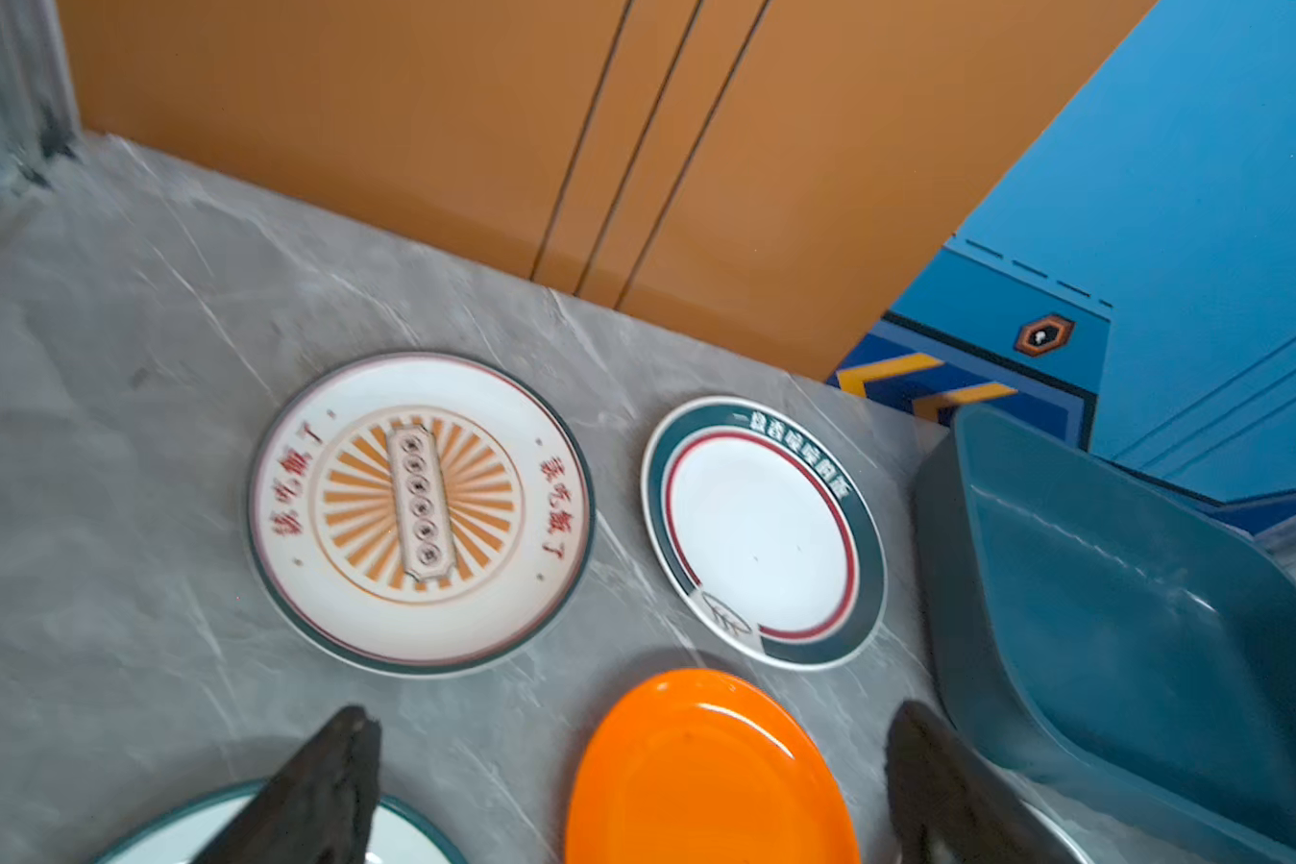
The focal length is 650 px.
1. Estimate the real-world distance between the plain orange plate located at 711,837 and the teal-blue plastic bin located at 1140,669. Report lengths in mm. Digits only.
397
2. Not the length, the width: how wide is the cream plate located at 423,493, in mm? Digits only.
175
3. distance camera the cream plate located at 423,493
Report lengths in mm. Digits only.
360
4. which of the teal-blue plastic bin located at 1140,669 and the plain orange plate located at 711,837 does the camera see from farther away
teal-blue plastic bin
